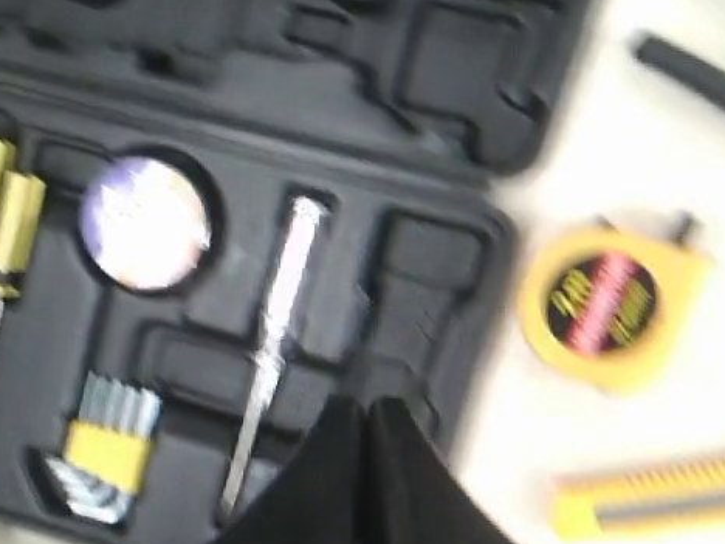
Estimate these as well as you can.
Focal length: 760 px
Query: What is the distance between the camera and the toolbox at (456, 61) (cm)? Just the number.
Result: 29.9
Query: I'd like the distance from the camera to the tape measure at (608, 301). Give it in cm. Just the number.
Result: 28.1
Query: Range to point (405, 172) (cm)? Just the number.
Result: 28.3
Query: What's the depth of point (36, 16) in this frame (cm)? Just the number.
Result: 31.4
Query: Let me know whether point (665, 434) is farther from the camera than 13 centimetres. Yes or no?
Result: yes
Query: From the camera, how far is point (420, 392) (cm)? Just the number.
Result: 30.3
Query: Estimate how far from the lens point (194, 279) is. Give it in cm. Just the number.
Result: 30.3
